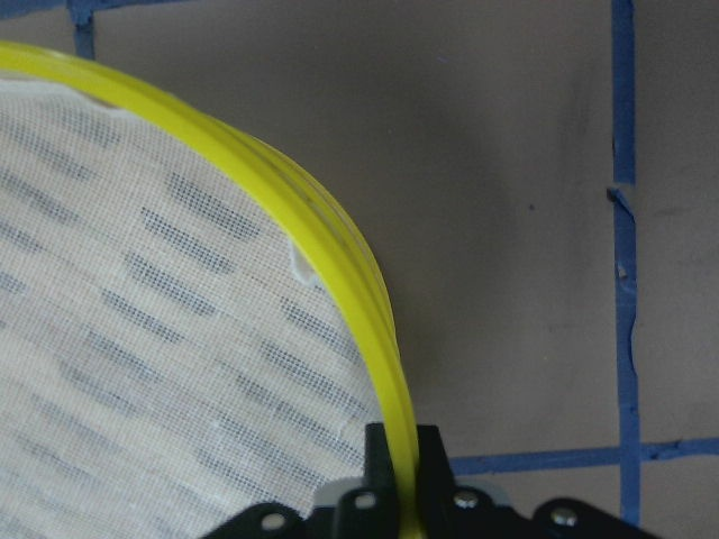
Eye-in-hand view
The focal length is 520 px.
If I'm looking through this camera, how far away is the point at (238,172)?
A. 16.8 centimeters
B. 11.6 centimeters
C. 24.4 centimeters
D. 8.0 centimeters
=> B
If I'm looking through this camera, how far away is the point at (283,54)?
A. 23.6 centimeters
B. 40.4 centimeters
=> A
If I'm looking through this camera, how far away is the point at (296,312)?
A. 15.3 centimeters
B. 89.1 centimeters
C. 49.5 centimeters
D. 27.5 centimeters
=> A
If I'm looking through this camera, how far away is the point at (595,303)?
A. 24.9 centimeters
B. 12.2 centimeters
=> A
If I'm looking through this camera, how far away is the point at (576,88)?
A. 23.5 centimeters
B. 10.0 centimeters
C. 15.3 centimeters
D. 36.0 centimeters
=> A
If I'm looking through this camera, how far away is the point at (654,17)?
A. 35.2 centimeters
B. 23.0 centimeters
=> B
